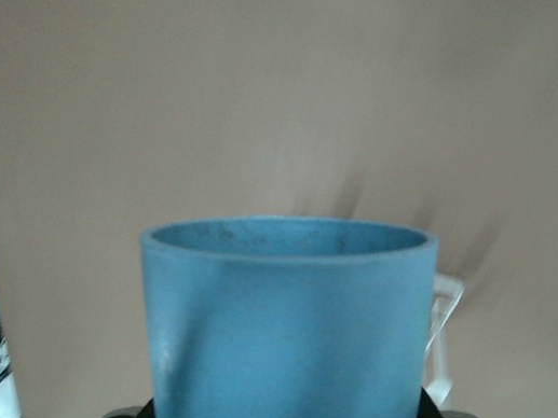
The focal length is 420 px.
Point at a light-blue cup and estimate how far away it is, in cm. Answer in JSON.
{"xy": [287, 321], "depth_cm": 9.1}
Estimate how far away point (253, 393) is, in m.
0.095
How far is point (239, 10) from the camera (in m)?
0.381
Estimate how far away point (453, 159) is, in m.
0.424
